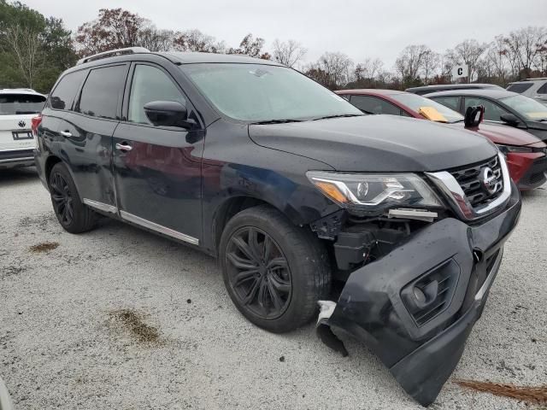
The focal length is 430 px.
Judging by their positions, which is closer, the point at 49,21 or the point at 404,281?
the point at 404,281

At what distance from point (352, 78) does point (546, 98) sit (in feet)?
116

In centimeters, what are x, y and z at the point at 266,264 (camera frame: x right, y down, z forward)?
(-4, 35, 258)

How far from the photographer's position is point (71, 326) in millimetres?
2814

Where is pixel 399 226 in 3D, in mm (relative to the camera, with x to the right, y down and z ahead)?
(638, 110, 2195)

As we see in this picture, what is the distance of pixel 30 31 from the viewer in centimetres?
3788

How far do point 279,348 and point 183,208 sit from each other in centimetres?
116

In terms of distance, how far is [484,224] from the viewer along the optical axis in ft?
7.43

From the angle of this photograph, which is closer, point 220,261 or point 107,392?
point 107,392

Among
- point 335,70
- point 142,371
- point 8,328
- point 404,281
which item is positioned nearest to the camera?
point 404,281

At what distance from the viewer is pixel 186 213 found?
3016mm

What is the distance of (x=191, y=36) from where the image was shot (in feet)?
157

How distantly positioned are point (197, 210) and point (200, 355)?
0.95 meters

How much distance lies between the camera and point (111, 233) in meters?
4.67

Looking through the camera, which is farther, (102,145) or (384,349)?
(102,145)

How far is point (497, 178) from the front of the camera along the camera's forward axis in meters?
2.56

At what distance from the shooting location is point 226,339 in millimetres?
2631

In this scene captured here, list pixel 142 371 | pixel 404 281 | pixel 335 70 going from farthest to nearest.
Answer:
pixel 335 70 → pixel 142 371 → pixel 404 281

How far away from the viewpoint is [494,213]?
93.1 inches

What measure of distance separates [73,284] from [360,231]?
243 centimetres

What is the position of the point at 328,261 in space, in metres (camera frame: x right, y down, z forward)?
(0.31, 0.32, 2.41)

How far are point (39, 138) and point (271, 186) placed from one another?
11.6 feet

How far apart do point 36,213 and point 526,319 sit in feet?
18.0
